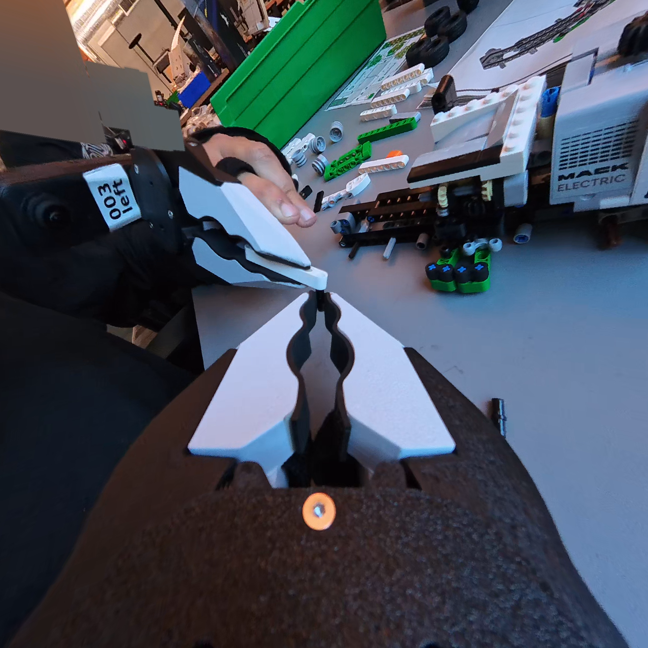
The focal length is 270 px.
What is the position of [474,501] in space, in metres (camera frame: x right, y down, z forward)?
(0.030, 0.035, 0.054)

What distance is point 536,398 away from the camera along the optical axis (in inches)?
4.58

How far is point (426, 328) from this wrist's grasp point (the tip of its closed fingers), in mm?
64

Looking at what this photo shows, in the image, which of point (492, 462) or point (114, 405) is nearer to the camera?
point (492, 462)

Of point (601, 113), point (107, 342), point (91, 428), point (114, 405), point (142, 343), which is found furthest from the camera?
point (142, 343)

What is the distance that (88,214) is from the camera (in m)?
0.18

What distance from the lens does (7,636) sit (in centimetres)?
13.5

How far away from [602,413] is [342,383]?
0.10 meters

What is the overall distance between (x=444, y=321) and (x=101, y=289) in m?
0.40

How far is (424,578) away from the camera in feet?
0.14

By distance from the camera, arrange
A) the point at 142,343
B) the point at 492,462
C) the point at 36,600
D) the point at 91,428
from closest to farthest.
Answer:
1. the point at 492,462
2. the point at 36,600
3. the point at 91,428
4. the point at 142,343

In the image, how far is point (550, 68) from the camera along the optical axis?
0.606 feet

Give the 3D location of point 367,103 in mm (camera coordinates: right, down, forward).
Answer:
(58, -294, 362)

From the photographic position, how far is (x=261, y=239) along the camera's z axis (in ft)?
0.47

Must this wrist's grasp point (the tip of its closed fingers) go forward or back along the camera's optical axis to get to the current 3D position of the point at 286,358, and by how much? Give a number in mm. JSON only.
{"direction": "back", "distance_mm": 62}

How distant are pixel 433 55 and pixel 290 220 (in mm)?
299

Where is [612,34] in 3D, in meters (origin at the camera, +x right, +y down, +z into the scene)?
(0.112, -0.112, 0.106)

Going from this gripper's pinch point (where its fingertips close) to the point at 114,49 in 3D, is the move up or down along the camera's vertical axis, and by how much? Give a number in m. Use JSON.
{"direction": "up", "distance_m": 4.257}

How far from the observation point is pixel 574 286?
128mm

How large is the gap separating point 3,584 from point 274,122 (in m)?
0.56

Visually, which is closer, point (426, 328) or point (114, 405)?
point (426, 328)

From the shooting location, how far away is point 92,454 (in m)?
0.20

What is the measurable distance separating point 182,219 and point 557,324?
229mm

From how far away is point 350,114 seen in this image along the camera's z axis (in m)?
0.37

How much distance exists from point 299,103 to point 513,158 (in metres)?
0.46

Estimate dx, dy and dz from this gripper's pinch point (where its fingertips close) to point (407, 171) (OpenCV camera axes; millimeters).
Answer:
(76, -121, 90)
